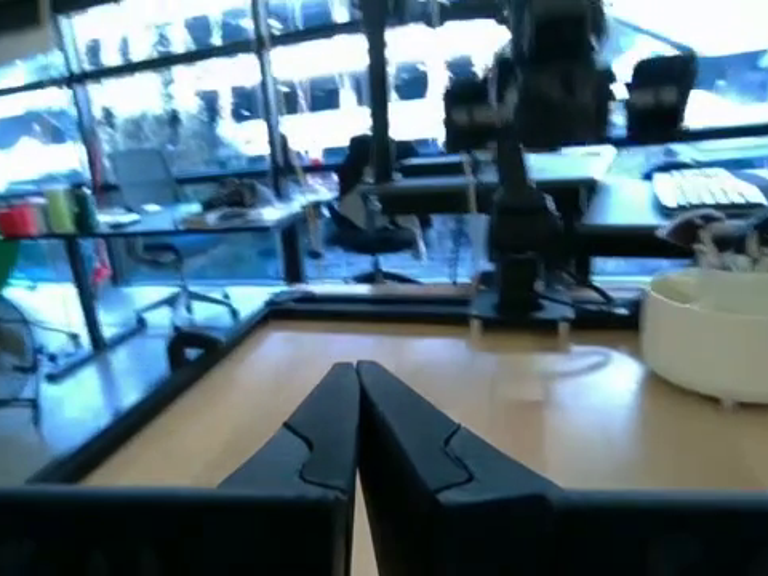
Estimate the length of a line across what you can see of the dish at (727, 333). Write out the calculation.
Actual span ≈ 11.9 cm
Edge pixels: (728, 272), (728, 404)
Apparent span = 404 − 272 = 132 px
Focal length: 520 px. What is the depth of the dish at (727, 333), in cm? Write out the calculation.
Depth = focal length × actual span ÷ apparent span = 520 × 11.9 ÷ 132 = 46.9 cm
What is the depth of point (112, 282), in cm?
395.1
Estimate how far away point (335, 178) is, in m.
3.34
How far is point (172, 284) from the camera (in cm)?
379.2
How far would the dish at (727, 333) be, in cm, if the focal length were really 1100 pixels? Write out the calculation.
Depth = focal length × actual span ÷ apparent span = 1100 × 11.9 ÷ 132 = 99.2 cm
